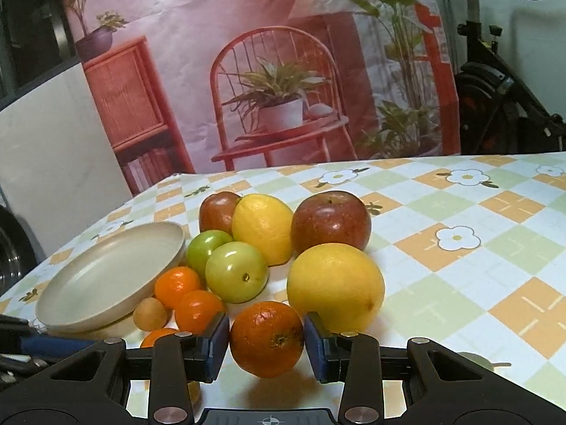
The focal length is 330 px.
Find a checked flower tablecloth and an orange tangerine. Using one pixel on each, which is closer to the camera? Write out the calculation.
Checked flower tablecloth: pixel (500, 270), depth ≈ 19.3 cm
Orange tangerine: pixel (267, 339), depth ≈ 13.6 cm
Compare the depths: 13.6 < 19.3
Closer: orange tangerine
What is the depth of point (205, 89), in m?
0.871
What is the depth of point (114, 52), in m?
0.752
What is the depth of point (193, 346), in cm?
10.9
